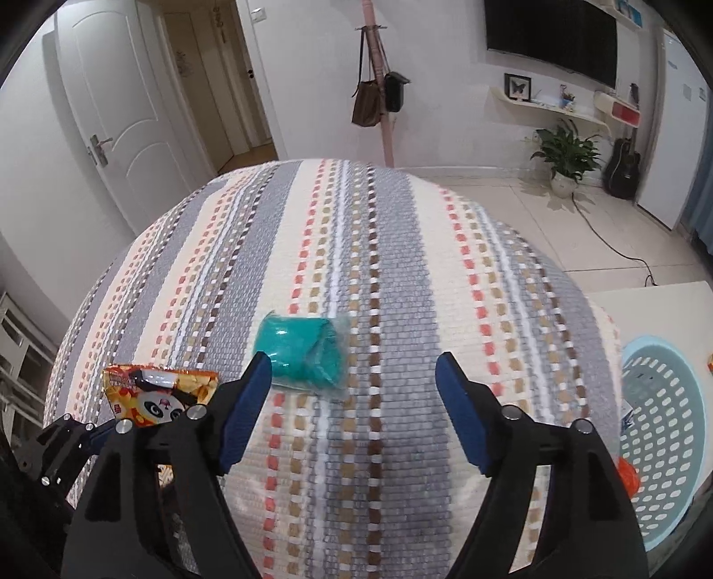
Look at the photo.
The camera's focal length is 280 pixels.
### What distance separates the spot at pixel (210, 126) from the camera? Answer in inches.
89.4 in

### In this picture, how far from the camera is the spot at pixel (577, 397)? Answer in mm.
113 mm

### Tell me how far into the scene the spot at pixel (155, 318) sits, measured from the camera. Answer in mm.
204 mm

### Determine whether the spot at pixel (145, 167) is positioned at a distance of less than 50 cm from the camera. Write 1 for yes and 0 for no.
0

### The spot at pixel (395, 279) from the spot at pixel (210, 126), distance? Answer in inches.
124.3 in

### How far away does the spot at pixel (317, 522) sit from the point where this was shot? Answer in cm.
10.2 cm

